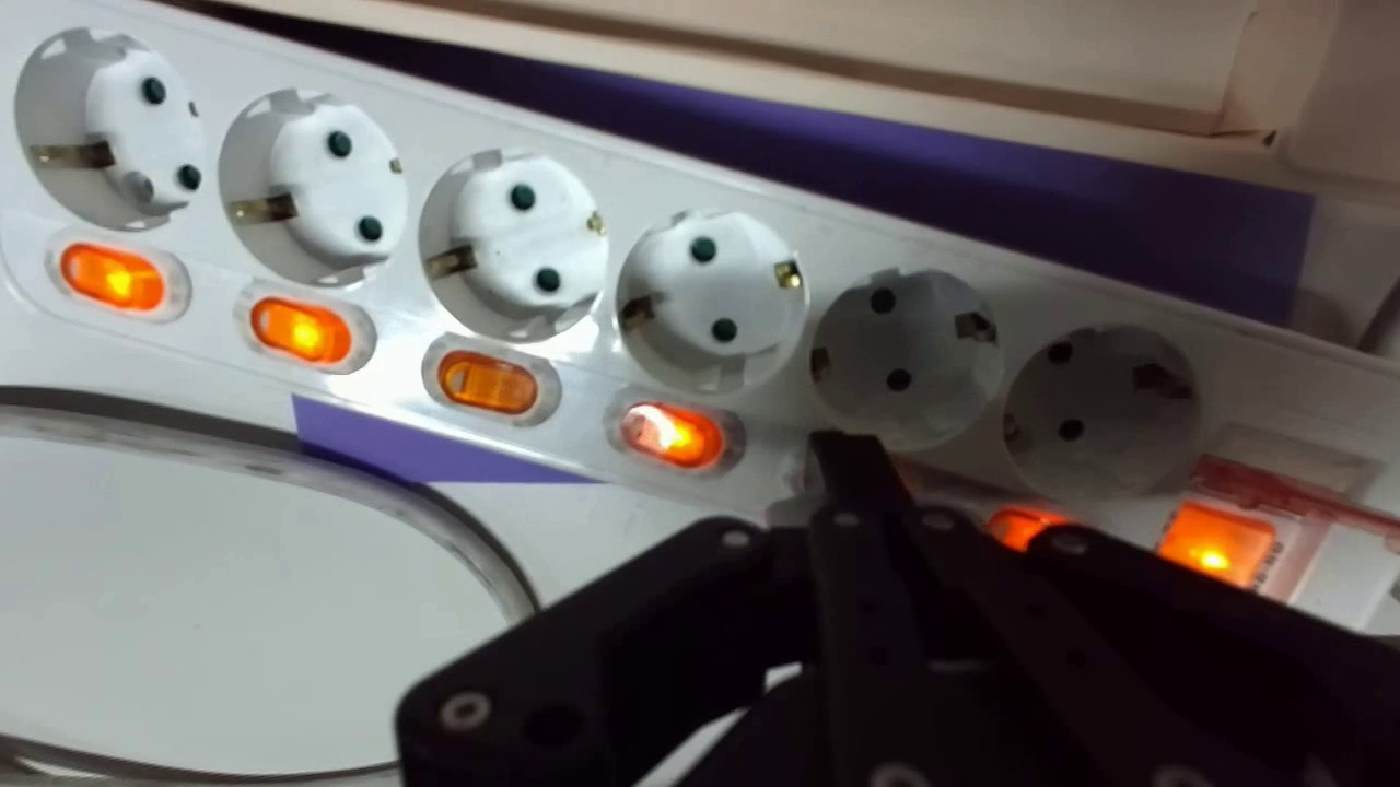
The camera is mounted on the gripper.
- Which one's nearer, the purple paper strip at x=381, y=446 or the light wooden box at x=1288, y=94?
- Going with the light wooden box.
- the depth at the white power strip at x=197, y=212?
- The white power strip at x=197, y=212 sits about 167 mm away.
